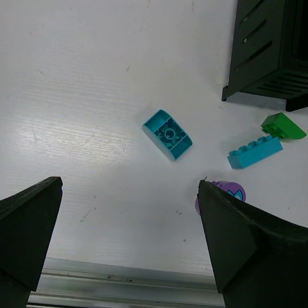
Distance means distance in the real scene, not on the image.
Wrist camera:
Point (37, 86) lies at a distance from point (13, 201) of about 27.8 centimeters.
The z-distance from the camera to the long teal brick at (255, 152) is 34.2 centimeters.
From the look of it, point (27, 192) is 11.1 centimeters from the camera.
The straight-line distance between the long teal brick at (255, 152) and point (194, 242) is 14.9 centimeters.
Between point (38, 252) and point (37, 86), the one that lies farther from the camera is point (37, 86).
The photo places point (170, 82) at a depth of 36.0 centimeters.
